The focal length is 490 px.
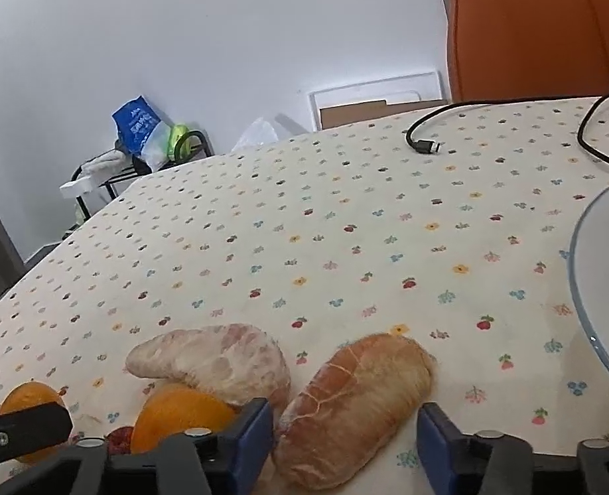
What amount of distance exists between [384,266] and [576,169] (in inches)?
6.08

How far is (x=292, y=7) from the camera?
1.579 meters

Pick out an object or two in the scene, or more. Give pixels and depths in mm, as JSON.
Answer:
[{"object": "paler segment", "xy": [217, 357], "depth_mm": 198}, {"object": "orange chair", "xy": [598, 28], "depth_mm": 515}, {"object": "browner pomelo segment", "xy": [356, 409], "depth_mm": 163}]

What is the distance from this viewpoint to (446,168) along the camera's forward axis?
345 millimetres

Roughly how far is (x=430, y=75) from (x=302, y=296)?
4.864 feet

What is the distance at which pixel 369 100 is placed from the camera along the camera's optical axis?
64.71 inches

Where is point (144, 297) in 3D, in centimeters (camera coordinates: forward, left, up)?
(31.4, 10.6, -3.1)

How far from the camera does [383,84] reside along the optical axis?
1.614 meters

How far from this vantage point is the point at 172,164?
1838 millimetres

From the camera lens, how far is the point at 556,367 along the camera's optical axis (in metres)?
0.165

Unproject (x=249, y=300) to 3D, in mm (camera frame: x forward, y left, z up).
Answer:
(272, 30, -29)

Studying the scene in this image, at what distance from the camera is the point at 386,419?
162mm

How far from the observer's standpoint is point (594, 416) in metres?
0.140

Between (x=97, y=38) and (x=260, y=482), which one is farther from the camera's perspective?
(x=97, y=38)

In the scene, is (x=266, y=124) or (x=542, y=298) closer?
(x=542, y=298)

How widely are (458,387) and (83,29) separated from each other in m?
2.167

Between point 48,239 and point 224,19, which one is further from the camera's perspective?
point 48,239

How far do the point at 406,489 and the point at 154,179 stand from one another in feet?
1.617
